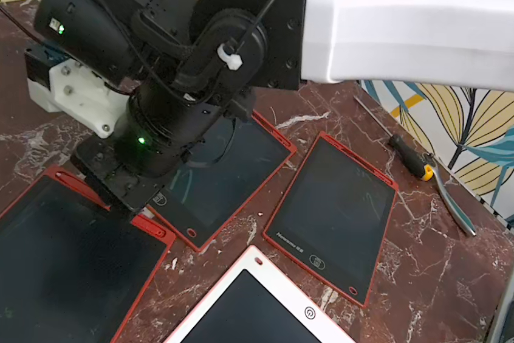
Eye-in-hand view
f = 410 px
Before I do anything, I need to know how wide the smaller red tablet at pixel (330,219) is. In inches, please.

5.6 inches.

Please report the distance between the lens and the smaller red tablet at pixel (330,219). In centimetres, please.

53.2 centimetres.

